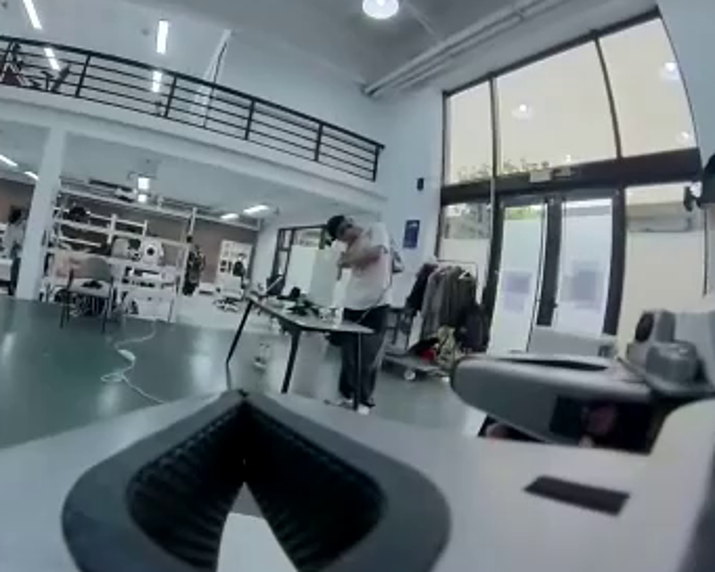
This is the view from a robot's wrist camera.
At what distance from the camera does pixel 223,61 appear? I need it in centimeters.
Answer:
431.1 centimeters
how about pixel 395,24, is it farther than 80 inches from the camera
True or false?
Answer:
true
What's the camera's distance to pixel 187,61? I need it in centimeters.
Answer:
518.3 centimeters
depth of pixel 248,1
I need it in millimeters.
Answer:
3777 millimeters
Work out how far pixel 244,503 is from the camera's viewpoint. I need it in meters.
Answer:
1.278 meters
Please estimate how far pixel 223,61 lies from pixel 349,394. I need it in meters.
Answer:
5.469 meters
